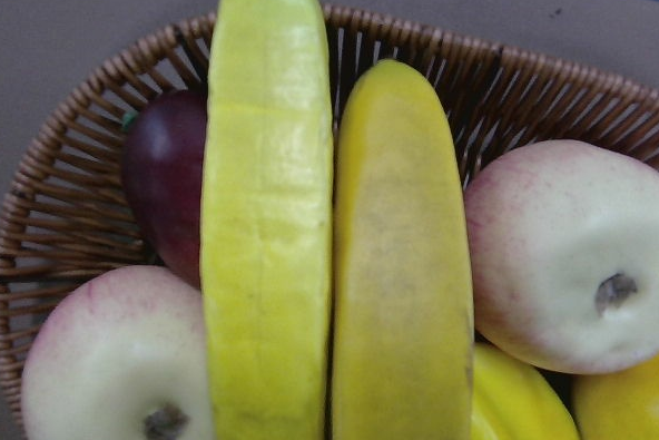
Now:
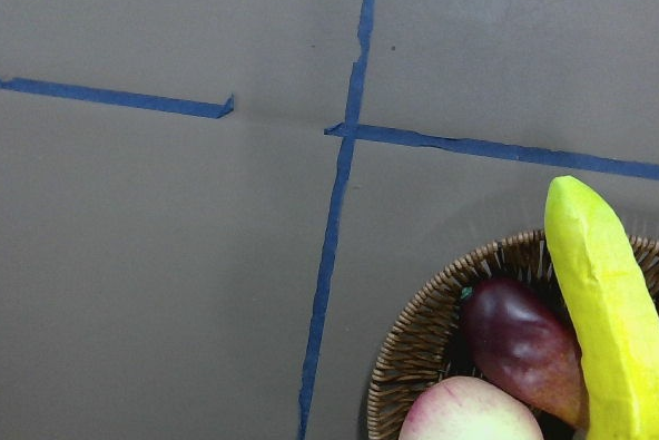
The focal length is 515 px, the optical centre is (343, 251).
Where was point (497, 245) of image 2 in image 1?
[172, 33]
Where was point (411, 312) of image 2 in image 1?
[40, 156]
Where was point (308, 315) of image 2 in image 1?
out of view
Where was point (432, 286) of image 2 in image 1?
[71, 110]
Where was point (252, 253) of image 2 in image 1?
out of view
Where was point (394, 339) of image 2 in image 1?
[19, 204]
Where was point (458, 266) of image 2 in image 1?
[111, 73]
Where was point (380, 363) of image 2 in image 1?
out of view
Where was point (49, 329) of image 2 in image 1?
out of view
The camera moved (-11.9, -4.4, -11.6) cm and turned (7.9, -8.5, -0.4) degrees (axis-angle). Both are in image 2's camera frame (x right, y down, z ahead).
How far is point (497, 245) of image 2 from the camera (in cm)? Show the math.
In image 1: (172, 33)
Lens distortion: small
With the camera's turn undone = (172, 33) rotated by (-7.9, 8.5, 0.4) degrees = (260, 118)
Disparity in x = 260 − 497 = -237 px
Pixels from centre = 260 − 343 = -83 px
Depth = (focal length × move right − pixels from centre × move ahead) / disparity = (515 × (-11.9) − (-83) × (-11.6)) / (-237) = (-6128.5 − 962.8) / (-237) = -7091.3 / (-237) = 29.9 cm
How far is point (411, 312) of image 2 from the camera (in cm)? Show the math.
In image 1: (40, 156)
Lens distortion: small
With the camera's turn undone = (40, 156) rotated by (-7.9, 8.5, 0.4) degrees = (139, 231)
Disparity in x = 139 − 411 = -272 px
Pixels from centre = 139 − 343 = -204 px
Depth = (focal length × move right − pixels from centre × move ahead) / disparity = (515 × (-11.9) − (-204) × (-11.6)) / (-272) = (-6128.5 − 2366.4) / (-272) = -8494.9 / (-272) = 31.2 cm
